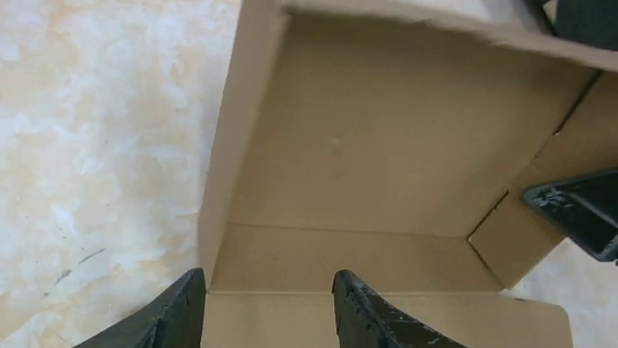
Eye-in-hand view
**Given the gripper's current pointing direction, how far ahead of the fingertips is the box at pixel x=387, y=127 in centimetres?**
15.0

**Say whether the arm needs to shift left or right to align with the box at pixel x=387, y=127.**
right

